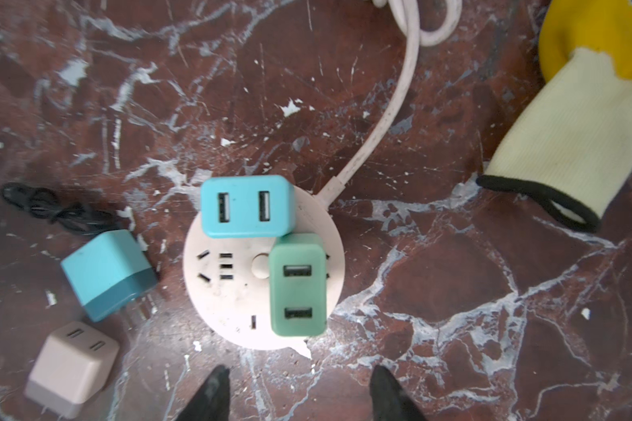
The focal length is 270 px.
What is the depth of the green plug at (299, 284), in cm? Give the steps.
Real span ≈ 2.6 cm
Edge pixels: (269, 284), (326, 284)
Span in pixels = 326 − 269 = 57 px
Distance = focal length × real span / span in pixels = 270 × 2.6 / 57 = 12.3 cm
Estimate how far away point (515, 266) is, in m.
0.189
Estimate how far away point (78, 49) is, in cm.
19.3
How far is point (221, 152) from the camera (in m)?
0.193
